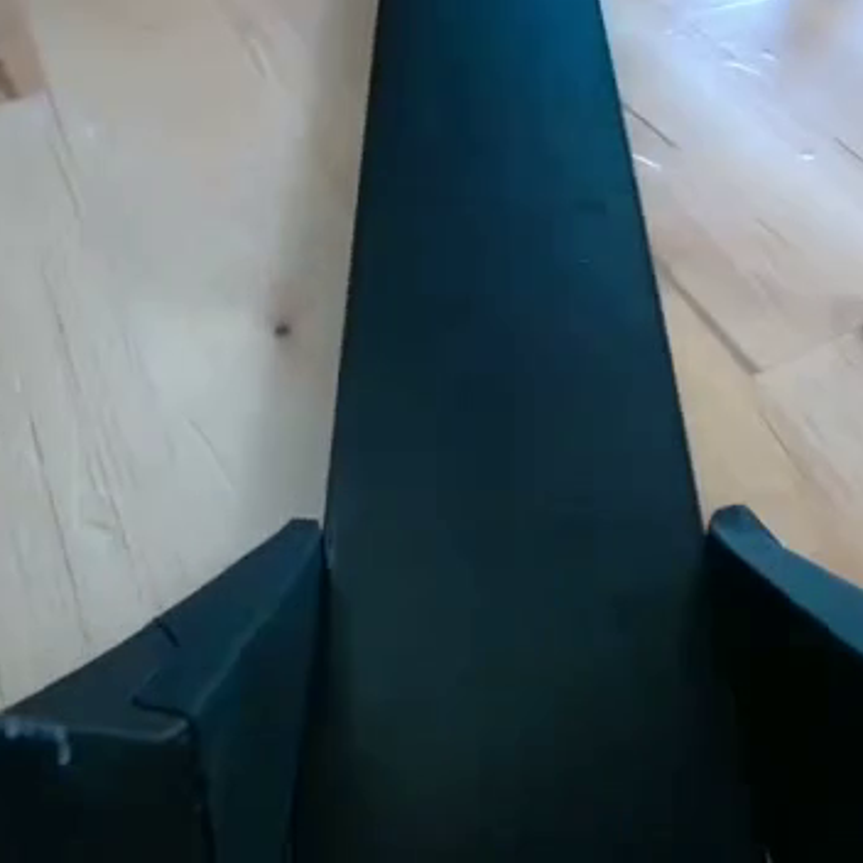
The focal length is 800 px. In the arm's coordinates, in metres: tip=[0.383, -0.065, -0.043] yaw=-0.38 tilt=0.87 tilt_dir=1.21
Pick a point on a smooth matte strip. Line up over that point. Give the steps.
Smooth matte strip: at (496, 422)
Where the gripper would land: (512, 560)
Gap right in the picture ≈ -0.002 m
Gap up in the picture ≈ 0.014 m
Picture right, in the arm's axes = (cos(yaw), sin(yaw)) = (cos(-0.38), sin(-0.38)) = (0.929, -0.371)
Picture up, in the arm's axes = (-sin(yaw), cos(yaw)) = (0.371, 0.929)
Move = gap right * picture right + gap up * picture up = -0.002 * (0.929, -0.371) + 0.014 * (0.371, 0.929) = (0.003, 0.014) m
Goal = tip + move = (0.383, -0.065) + (0.003, 0.014) = (0.386, -0.051) m
Length of the move = sqrt(0.003^2 + 0.014^2) = 0.014 m
Lined up to begin with (within 0.02 m)? 0.014 < 0.02, so yes
